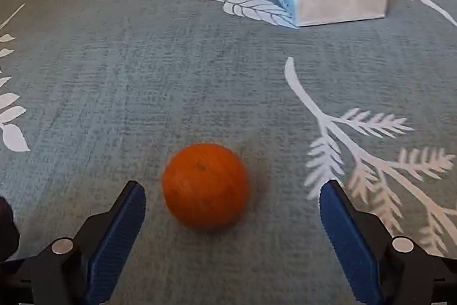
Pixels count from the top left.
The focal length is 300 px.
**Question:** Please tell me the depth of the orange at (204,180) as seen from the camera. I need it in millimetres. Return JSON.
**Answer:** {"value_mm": 123}

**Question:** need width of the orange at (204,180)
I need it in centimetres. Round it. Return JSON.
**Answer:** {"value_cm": 4}

